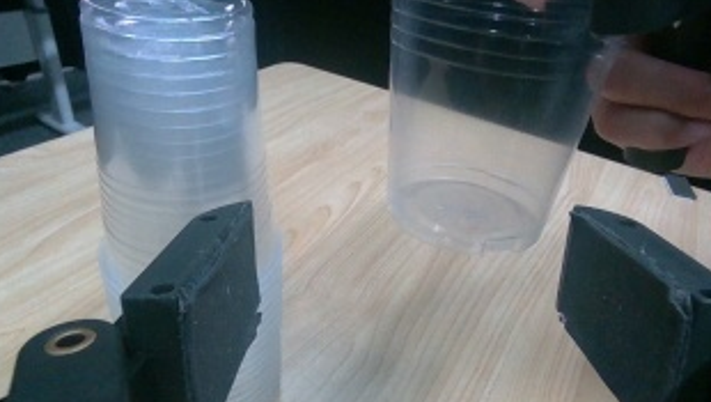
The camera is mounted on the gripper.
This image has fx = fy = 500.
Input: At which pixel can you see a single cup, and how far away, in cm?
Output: (480, 120), 13 centimetres
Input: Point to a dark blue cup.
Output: I can't see the dark blue cup here.
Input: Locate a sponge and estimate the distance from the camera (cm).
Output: The camera can't see the sponge from here.
